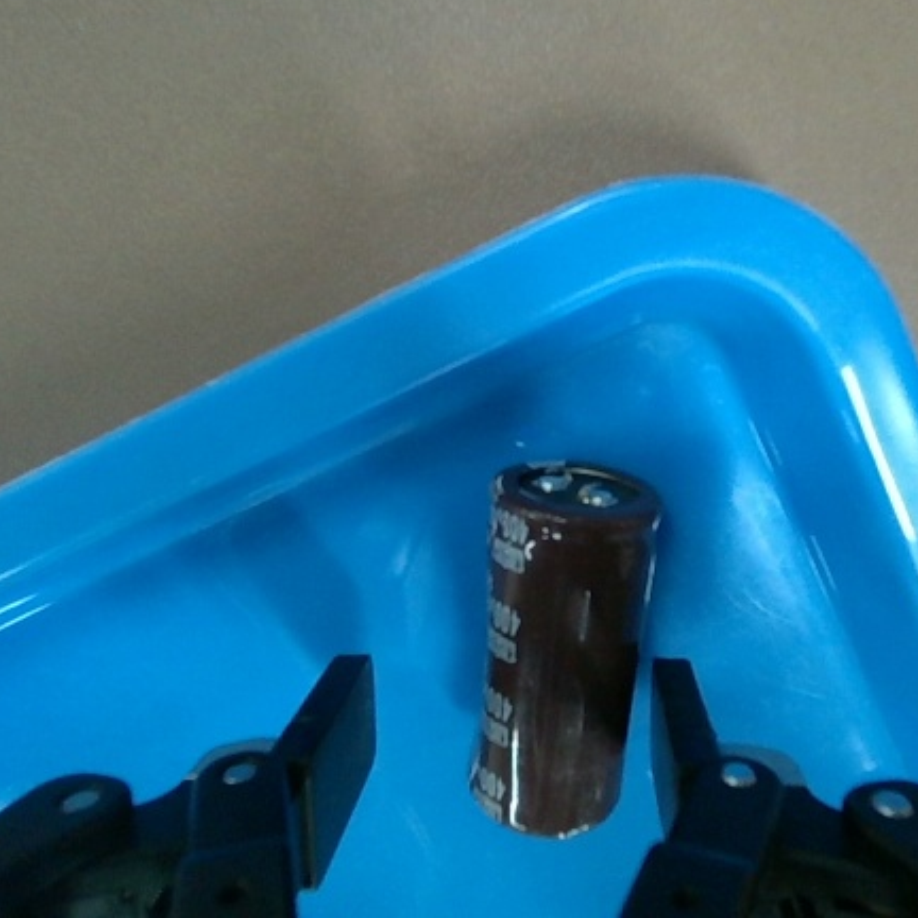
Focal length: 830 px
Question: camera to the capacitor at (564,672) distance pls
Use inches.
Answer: 5.3 in

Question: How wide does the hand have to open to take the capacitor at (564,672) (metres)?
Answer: 0.027 m

